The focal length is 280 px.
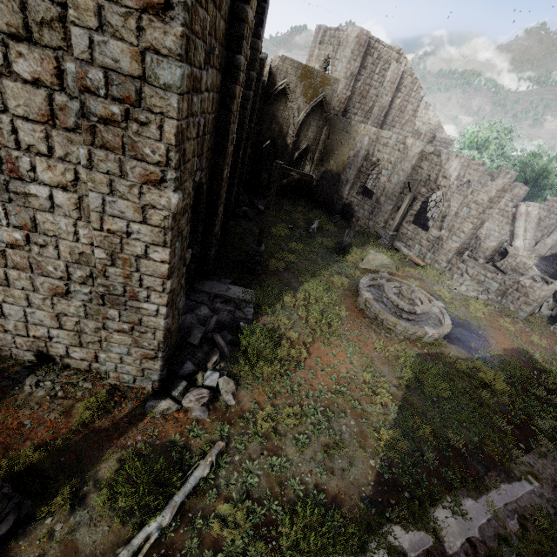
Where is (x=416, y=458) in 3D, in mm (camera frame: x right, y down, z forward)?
(3454, 4500, 6973)

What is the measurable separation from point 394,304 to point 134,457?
33.5 ft

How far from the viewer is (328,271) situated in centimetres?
1425

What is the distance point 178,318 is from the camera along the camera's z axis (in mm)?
7031

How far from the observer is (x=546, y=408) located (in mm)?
9477

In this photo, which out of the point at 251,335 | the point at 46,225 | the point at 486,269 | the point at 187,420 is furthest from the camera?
the point at 486,269

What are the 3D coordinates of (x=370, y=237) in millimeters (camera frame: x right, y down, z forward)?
(6372, -2869, 19328)

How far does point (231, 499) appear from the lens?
17.8ft

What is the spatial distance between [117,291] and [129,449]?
128 inches

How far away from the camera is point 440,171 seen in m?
17.5

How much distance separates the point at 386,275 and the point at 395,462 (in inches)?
347

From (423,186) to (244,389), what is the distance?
1770 centimetres

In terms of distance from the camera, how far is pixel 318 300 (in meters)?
11.8

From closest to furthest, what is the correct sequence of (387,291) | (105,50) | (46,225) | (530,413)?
(105,50) < (46,225) < (530,413) < (387,291)

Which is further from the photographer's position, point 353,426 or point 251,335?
point 251,335

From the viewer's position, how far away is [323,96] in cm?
2298

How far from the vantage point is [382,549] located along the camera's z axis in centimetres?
529

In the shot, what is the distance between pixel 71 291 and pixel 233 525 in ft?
17.8

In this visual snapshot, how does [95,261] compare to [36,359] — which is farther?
[36,359]

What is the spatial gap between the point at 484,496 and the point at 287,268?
10084 millimetres

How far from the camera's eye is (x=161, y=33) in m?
3.28

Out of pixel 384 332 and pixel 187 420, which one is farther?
pixel 384 332

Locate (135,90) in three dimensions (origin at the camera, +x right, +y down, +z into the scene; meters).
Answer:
(-1.85, -2.43, 3.61)
